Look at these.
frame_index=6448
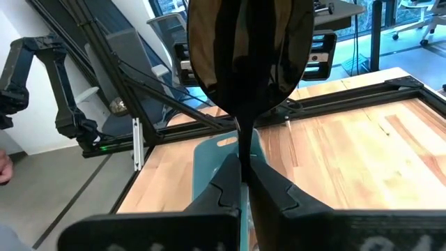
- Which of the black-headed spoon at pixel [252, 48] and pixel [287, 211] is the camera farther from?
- Probably the black-headed spoon at pixel [252, 48].
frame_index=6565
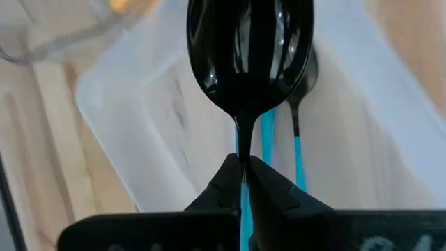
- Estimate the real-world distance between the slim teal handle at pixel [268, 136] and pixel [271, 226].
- Just about 0.14 meters.
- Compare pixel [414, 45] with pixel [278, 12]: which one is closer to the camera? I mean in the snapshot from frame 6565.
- Should be pixel [278, 12].
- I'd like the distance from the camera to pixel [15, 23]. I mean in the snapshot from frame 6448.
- I'd estimate 2.17 meters.
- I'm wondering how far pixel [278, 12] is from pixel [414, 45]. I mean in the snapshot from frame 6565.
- Straight line: 0.15 meters.
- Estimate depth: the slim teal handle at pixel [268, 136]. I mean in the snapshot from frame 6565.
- Around 0.20 meters.
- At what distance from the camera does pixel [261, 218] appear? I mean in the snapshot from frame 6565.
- Depth: 0.08 meters.
